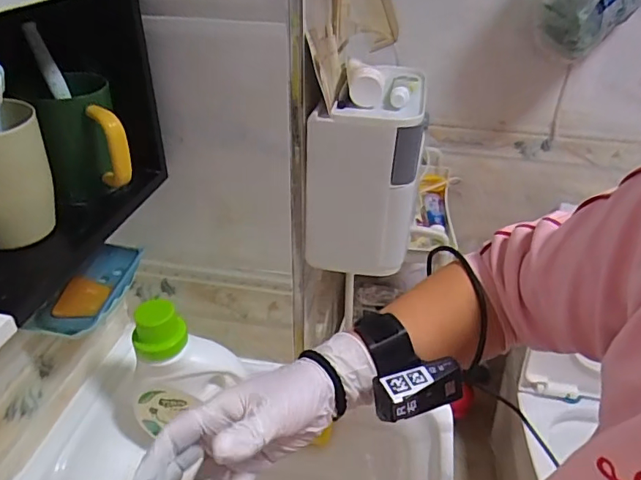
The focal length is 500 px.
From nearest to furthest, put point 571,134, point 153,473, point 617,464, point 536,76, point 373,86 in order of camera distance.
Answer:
point 617,464
point 153,473
point 373,86
point 571,134
point 536,76

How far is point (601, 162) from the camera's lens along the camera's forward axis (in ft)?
3.84

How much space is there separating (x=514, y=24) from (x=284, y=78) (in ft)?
2.63

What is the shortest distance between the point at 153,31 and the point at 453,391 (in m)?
0.43

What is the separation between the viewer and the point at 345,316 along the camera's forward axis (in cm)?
114.1

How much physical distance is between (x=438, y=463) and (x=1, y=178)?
56.4 centimetres

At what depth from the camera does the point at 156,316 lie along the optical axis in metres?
0.57

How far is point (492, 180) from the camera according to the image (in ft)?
4.04

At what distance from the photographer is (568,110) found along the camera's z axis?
1118 millimetres

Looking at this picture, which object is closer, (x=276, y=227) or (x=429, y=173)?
(x=276, y=227)

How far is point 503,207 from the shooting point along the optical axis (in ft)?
4.24

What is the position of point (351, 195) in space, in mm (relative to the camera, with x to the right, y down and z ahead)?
(39, -55, 624)

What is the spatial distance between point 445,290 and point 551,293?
0.09 meters

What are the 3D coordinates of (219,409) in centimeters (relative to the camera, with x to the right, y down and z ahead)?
(-7.2, 12.0, 35.5)

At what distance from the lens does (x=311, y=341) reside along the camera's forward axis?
3.778ft

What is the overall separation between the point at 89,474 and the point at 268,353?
269 mm

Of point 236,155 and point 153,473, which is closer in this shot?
point 153,473

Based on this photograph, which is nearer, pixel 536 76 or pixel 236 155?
pixel 236 155

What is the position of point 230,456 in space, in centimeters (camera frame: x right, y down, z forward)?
(-5.4, 13.1, 30.5)

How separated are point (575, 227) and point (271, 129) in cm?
34.5

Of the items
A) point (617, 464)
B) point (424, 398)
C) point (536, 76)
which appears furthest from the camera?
point (536, 76)

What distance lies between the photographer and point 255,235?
657 millimetres

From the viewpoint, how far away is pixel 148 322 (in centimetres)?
56.3
